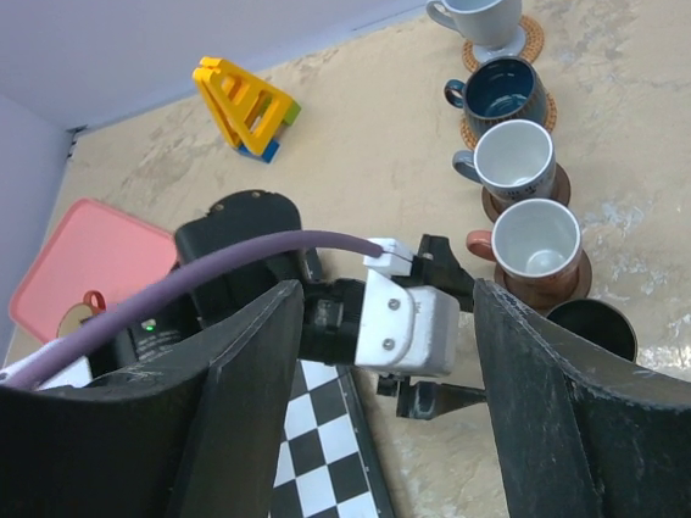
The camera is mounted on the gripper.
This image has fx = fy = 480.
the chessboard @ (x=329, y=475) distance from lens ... 17.6 inches
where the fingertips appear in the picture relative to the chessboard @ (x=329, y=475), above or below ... above
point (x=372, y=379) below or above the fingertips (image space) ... below
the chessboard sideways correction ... 2.2 inches left
